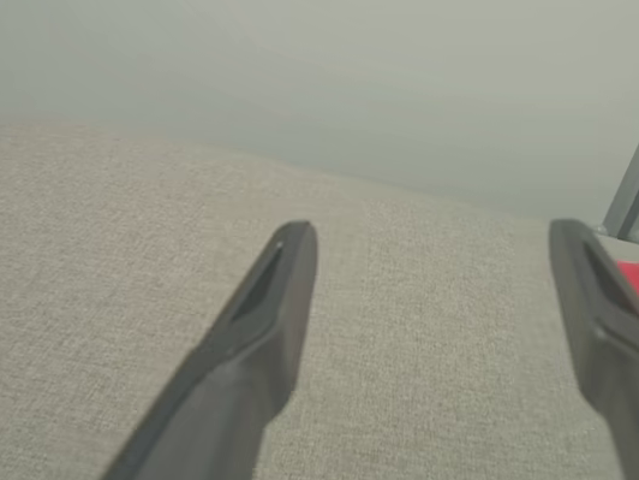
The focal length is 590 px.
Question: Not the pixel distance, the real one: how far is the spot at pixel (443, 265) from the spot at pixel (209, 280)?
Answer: 13.8 cm

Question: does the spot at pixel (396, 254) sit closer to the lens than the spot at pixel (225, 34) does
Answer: yep

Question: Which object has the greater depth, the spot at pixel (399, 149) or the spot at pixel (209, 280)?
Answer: the spot at pixel (399, 149)

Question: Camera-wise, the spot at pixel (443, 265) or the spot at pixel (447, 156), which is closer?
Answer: the spot at pixel (443, 265)

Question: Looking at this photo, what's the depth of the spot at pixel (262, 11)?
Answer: 68.1 cm

